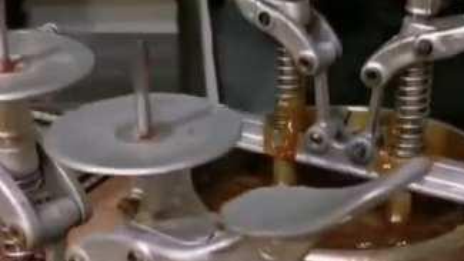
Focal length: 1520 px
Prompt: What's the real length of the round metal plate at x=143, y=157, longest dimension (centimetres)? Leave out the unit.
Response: 10.2

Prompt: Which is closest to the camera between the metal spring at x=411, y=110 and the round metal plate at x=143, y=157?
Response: round metal plate

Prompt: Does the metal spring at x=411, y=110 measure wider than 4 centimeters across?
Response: Nope

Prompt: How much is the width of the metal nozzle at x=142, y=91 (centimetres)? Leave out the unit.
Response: 0.8

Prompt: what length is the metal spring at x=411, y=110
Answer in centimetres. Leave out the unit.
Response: 6.4

